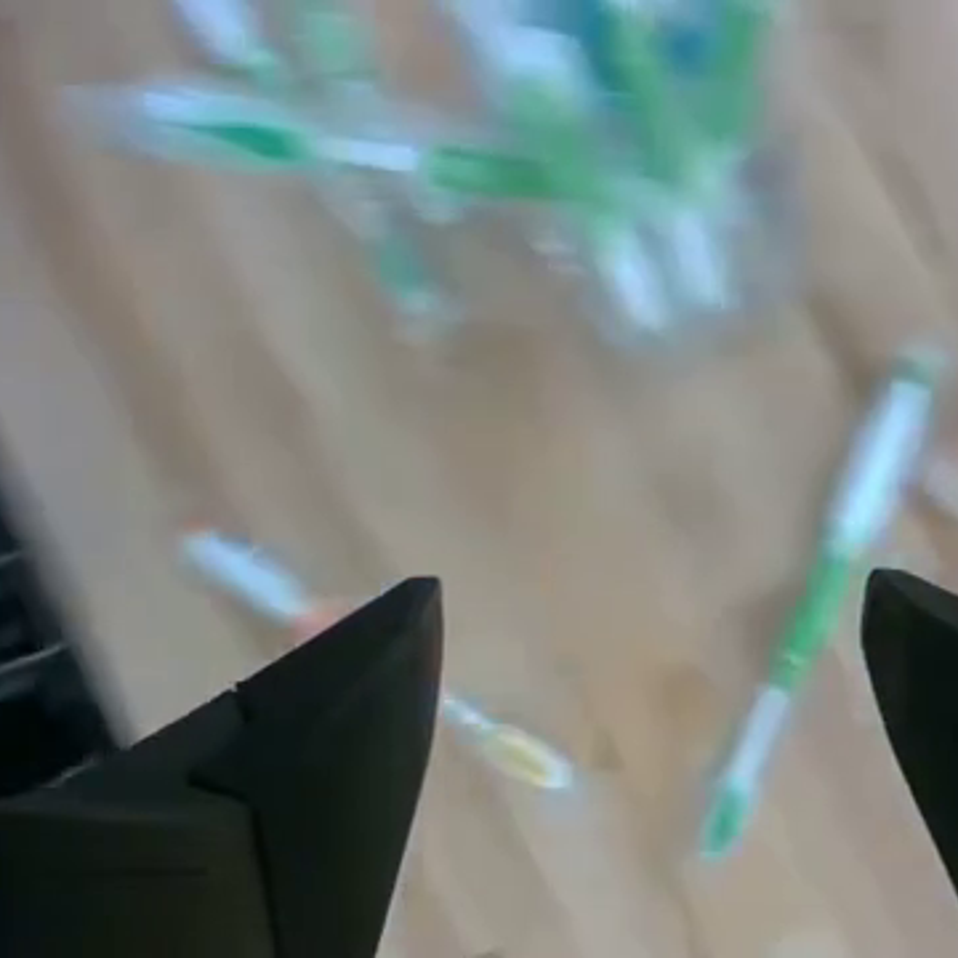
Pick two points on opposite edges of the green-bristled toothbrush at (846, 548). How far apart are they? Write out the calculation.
Physical size: about 18.8 cm
Edges: (722, 854), (925, 354)
Size in the image = sqrt((925 - 722)^2 + (854 - 354)^2) = 540 px
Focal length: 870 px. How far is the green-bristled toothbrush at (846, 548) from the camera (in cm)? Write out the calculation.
Depth = focal length * physical size / size in the image = 870 * 18.8 / 540 = 30.3 cm
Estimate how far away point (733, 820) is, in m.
0.31
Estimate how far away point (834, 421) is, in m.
0.29
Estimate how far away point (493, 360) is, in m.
0.31
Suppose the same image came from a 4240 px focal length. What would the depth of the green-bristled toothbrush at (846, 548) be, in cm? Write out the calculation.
Depth = focal length * physical size / size in the image = 4240 * 18.8 / 540 = 147.6 cm
